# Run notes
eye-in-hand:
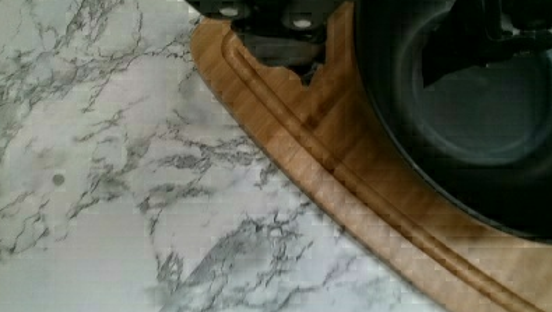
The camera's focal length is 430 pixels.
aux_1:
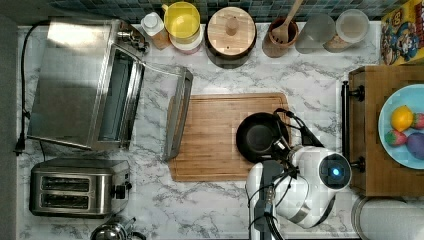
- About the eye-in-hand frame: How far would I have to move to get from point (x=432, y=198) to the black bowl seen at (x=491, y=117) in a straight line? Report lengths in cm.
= 5.7
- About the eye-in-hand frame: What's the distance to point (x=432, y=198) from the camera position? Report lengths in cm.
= 22.6
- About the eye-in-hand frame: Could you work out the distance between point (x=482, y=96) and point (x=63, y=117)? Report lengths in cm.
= 23.5
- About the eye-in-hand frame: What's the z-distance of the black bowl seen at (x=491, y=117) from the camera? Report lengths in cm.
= 23.3
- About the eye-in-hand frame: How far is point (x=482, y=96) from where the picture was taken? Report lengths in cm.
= 23.5
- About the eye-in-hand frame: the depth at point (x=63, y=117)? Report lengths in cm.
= 24.9
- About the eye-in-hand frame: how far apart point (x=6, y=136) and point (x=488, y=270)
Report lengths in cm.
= 27.2
